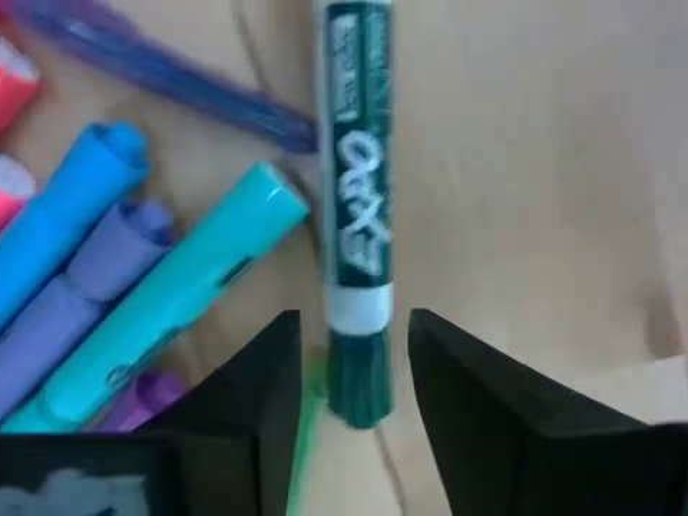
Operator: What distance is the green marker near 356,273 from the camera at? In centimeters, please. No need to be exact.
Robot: approx. 11 centimetres
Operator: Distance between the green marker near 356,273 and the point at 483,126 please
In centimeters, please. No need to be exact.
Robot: approx. 5 centimetres
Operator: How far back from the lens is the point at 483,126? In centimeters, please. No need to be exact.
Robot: approx. 12 centimetres
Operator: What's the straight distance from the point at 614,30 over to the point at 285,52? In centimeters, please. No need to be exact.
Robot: approx. 8 centimetres
